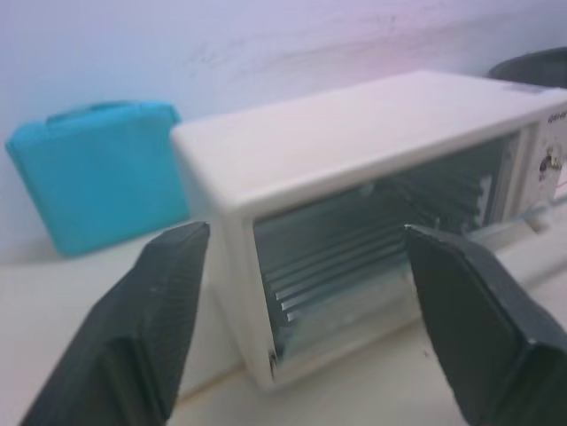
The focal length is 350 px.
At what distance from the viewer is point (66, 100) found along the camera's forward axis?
1.558 feet

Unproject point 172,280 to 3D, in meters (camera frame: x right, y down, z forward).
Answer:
(-0.022, 0.013, 0.070)

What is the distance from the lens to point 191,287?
8.2cm

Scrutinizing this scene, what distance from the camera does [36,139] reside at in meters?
0.415

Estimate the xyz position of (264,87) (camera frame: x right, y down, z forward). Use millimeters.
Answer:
(-32, -215, 589)

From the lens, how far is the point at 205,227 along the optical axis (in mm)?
99

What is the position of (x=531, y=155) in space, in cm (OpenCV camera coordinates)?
(19.7, -4.7, 27.4)

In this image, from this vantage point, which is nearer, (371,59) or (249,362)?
(249,362)

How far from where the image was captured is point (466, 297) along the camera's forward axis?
0.231 ft

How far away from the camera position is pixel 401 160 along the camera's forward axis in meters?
0.214

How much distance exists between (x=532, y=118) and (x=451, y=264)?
0.243 meters

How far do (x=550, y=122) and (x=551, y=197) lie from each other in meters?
0.087

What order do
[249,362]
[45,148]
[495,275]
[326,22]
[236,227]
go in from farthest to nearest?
[326,22]
[45,148]
[249,362]
[236,227]
[495,275]

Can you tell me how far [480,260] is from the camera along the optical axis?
7.2cm

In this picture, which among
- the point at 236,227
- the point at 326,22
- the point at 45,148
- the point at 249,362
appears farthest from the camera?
the point at 326,22

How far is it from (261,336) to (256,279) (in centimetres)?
4.8

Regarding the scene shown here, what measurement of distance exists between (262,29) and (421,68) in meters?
0.352

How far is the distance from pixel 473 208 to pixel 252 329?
0.811 feet

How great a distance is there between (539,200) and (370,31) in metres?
0.450

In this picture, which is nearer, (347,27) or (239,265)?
(239,265)

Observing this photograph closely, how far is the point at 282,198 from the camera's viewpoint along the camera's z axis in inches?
7.48

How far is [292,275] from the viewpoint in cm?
34.8
